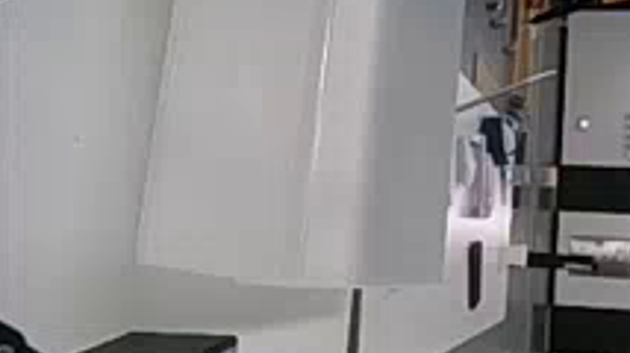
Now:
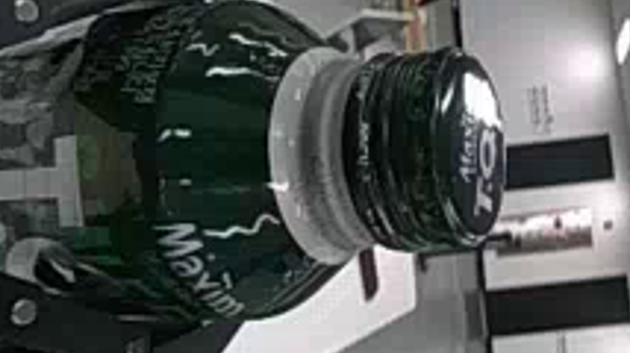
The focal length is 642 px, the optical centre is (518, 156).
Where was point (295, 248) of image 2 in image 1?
moved
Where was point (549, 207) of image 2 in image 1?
[628, 234]
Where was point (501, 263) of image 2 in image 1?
[572, 282]
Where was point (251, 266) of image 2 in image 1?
moved
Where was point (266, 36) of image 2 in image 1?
moved
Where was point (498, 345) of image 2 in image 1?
out of view
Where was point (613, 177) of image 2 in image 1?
out of view
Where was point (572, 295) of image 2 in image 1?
out of view
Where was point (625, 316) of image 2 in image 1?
out of view
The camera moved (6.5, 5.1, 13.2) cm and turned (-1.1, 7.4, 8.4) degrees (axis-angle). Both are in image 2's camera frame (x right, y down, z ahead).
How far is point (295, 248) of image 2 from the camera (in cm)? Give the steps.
Same point in image 1: it moved, so can't triangulate
Estimated depth ≈ 12.4 cm
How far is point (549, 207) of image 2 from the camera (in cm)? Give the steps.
Same point in image 1: (628, 234)
Lens distortion: small
Corrected for the turn = (628, 234) rotated by (1.1, -7.4, -8.4) degrees = (553, 210)
Parallax in x = 553 - 549 = 4 px, too small to triangulate
Estimated depth ≈ 791.9 cm
